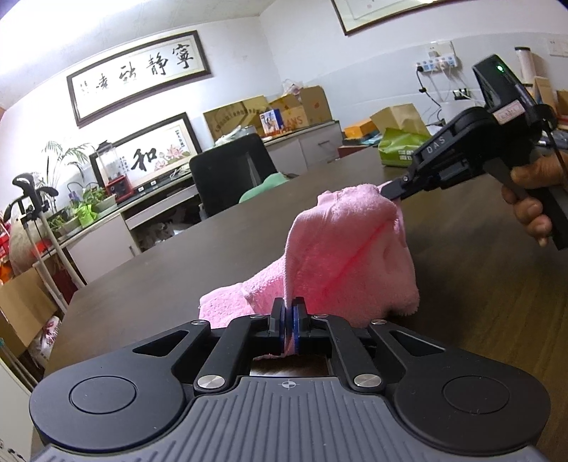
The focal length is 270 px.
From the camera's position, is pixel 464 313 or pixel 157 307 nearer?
pixel 464 313

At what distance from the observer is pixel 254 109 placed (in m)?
2.123

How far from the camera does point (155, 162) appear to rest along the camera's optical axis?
1.799m

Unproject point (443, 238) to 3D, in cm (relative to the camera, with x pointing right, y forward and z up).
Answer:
(17.0, 26.3, 0.2)

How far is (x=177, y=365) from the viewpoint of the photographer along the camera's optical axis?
0.065m

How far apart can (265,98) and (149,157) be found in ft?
3.740

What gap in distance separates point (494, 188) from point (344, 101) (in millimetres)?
1760

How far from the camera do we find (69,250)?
3.722 ft

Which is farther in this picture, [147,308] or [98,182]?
[98,182]

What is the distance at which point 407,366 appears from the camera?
0.063 m

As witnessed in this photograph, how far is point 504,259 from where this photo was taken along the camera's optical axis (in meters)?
0.196

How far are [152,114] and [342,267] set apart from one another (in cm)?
217.8

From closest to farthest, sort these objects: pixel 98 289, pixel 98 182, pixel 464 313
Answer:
1. pixel 464 313
2. pixel 98 289
3. pixel 98 182

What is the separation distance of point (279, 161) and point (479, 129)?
5.455ft

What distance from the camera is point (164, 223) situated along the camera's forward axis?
61.62 inches

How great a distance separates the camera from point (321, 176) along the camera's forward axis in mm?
646

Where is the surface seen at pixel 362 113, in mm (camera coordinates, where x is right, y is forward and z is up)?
(512, 1723, 922)

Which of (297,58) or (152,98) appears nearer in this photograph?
(152,98)

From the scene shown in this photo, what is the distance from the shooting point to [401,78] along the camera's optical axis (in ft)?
4.224

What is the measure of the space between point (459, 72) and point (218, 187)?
1.452m

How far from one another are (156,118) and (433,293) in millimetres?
2200

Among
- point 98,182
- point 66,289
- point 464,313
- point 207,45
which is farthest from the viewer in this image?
point 207,45

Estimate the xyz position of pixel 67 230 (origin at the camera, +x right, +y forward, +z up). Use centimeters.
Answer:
(-137.0, 118.9, 6.2)
